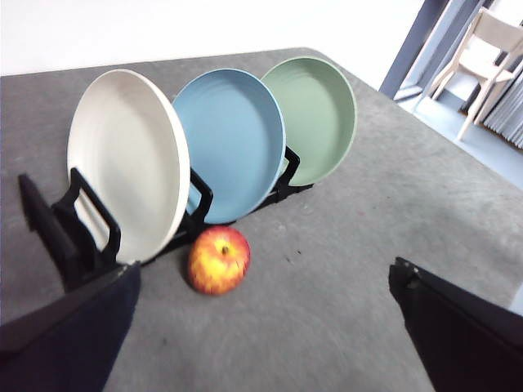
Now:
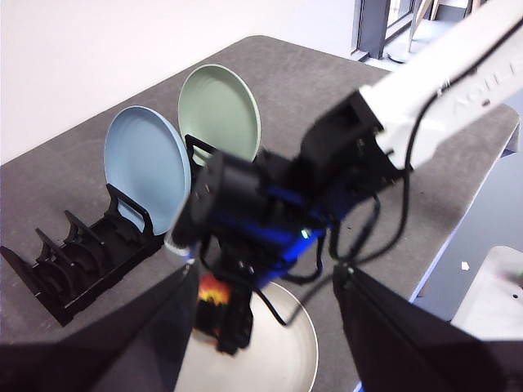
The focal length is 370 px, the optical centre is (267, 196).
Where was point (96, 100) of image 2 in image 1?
[146, 46]
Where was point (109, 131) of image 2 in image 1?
[188, 86]
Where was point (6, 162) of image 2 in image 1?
[23, 72]
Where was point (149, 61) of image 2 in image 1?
[212, 29]
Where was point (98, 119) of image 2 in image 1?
[140, 67]
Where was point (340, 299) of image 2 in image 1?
on the gripper
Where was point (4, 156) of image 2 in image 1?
[25, 65]
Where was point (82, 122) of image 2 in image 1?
[122, 63]
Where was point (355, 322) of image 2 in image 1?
on the gripper
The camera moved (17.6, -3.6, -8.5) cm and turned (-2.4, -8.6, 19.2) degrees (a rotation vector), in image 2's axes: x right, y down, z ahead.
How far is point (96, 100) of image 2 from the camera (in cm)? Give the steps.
In image 1: (146, 46)
Lens distortion: small
Without the rotation = (146, 46) rotated by (2.4, 8.6, -19.2) degrees = (160, 73)
Parallax in x = 160 - 96 = 64 px
Pixels from centre = 160 - 267 = -107 px
Depth = (focal length · move right - pixels from centre · move ahead) / parallax = (370 · 17.6 - (-107) · (-8.5)) / 64 = (6512 - 909.5) / 64 = 5602.5 / 64 = 87.5 cm
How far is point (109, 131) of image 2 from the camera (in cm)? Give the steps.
In image 1: (188, 86)
Lens distortion: small
Without the rotation = (188, 86) rotated by (2.4, 8.6, -19.2) degrees = (210, 95)
Parallax in x = 210 - 109 = 101 px
Pixels from centre = 210 - 267 = -57 px
Depth = (focal length · move right - pixels from centre · move ahead) / parallax = (370 · 17.6 - (-57) · (-8.5)) / 101 = (6512 - 484.5) / 101 = 6027.5 / 101 = 59.7 cm
